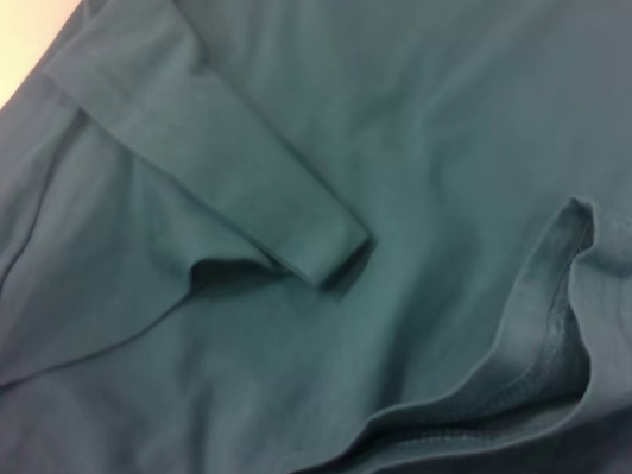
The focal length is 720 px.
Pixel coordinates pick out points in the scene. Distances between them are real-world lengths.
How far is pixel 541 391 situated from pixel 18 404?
18.5cm

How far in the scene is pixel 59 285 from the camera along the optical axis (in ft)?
0.966

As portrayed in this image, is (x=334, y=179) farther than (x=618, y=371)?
Yes

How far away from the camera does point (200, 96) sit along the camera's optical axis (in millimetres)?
356

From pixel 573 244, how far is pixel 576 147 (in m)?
0.052

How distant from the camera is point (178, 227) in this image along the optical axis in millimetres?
311

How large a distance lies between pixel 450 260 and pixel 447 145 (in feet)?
0.203

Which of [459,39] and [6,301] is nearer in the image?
[6,301]

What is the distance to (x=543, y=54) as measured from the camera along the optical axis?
0.348 meters

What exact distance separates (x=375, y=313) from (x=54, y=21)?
0.269 m

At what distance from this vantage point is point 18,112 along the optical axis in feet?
1.147

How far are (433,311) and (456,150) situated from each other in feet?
0.271

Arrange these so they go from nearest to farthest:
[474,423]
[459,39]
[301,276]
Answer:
1. [474,423]
2. [301,276]
3. [459,39]

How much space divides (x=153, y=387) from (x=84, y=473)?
36 mm

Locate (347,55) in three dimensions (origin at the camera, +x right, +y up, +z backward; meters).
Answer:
(0.016, 0.092, -0.364)

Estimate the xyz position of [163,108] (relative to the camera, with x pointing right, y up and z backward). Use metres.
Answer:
(-0.074, 0.063, -0.353)

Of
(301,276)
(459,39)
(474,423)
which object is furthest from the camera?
(459,39)

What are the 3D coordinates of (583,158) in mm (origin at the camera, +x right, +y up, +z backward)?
(115, 34, -308)

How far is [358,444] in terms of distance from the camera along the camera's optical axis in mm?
227

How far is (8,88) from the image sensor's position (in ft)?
1.266

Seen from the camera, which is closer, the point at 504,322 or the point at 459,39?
the point at 504,322

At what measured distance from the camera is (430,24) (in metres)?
0.370

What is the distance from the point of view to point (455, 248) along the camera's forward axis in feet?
0.950
